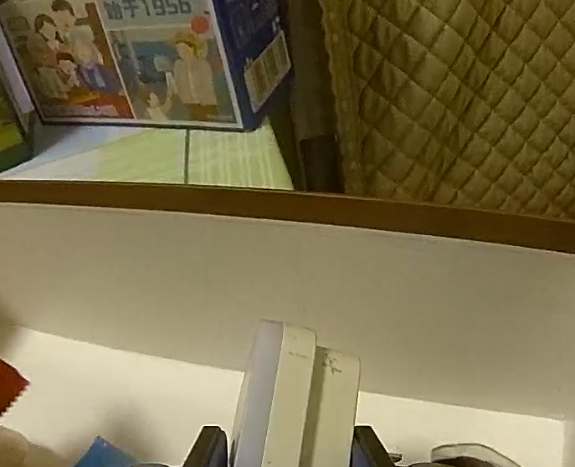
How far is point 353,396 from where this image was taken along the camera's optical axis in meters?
0.134

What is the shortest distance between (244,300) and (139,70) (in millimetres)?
275

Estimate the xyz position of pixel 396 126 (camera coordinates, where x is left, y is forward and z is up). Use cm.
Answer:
(-10.2, 57.9, 10.1)

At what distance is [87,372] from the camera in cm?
32.9

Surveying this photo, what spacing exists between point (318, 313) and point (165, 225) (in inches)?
2.85

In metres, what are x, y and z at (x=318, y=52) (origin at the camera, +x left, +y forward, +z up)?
(-0.028, 0.553, 0.165)

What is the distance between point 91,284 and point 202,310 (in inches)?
2.37

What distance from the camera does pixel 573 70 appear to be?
592 millimetres

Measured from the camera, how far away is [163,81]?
47.3 centimetres

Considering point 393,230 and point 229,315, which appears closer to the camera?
point 393,230

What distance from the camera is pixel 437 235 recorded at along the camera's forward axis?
0.210 meters

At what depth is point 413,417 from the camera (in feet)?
0.903

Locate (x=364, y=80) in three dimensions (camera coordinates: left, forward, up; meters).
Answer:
(-0.070, 0.560, 0.140)

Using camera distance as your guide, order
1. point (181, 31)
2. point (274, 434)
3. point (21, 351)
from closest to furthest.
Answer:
point (274, 434)
point (21, 351)
point (181, 31)

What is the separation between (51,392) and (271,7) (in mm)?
329

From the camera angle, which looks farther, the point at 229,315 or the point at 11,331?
the point at 11,331

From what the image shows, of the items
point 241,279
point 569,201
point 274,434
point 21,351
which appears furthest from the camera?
point 569,201

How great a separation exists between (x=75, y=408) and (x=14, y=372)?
9.7 cm

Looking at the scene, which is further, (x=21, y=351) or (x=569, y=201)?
(x=569, y=201)

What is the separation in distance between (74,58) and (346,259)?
0.360m

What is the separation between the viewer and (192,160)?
0.466 metres

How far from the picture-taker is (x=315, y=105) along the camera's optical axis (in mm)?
581

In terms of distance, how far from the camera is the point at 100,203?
10.08 inches
